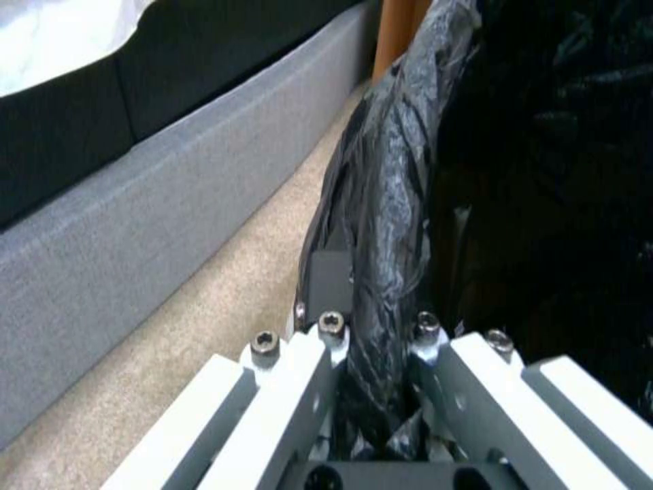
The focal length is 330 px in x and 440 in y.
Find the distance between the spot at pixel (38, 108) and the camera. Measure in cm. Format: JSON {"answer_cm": 31.2}
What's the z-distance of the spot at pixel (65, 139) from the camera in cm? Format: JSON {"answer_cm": 34.2}
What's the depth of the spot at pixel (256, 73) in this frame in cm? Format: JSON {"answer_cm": 61.2}
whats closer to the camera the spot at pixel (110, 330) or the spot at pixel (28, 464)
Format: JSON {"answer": "spot at pixel (28, 464)"}
